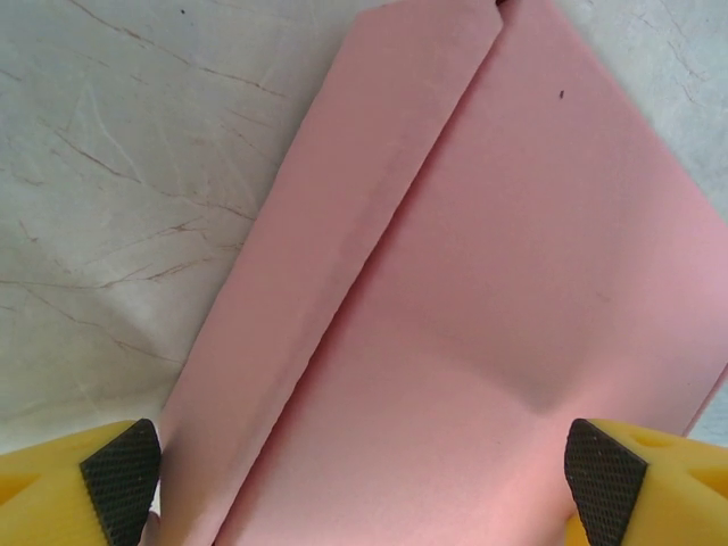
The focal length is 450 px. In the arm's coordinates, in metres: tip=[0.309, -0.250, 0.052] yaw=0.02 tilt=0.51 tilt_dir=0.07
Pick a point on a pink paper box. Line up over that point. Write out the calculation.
Pink paper box: at (486, 261)
Going straight down, the gripper lands at: (361, 443)
Offset right in the picture ≈ 0.018 m
Offset up in the picture ≈ 0.041 m
Picture right, in the arm's axes = (cos(yaw), sin(yaw)) = (cos(0.02), sin(0.02)) = (1.000, 0.020)
Picture up, in the arm's axes = (-sin(yaw), cos(yaw)) = (-0.020, 1.000)
Move = offset right × picture right + offset up × picture up = 0.018 × (1.000, 0.020) + 0.041 × (-0.020, 1.000) = (0.017, 0.041) m
New position = tip + move = (0.309, -0.250) + (0.017, 0.041) = (0.326, -0.209) m
Length of the move = √(0.017² + 0.041²) = 0.044 m
Lined up already (within 0.02 m)? 0.044 ≥ 0.02, so no
